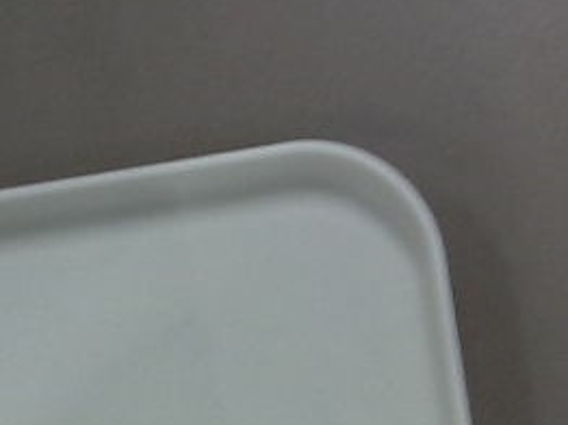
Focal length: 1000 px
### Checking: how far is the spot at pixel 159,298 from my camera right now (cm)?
approx. 26.1 cm

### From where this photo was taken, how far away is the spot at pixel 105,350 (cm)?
approx. 26.0 cm

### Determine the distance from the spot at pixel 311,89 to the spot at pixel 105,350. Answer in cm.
approx. 8.6 cm

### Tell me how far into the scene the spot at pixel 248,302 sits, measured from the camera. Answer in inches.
approx. 10.1 in

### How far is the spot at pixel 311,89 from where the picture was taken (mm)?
approx. 267 mm

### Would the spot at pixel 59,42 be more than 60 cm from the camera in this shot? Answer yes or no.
no

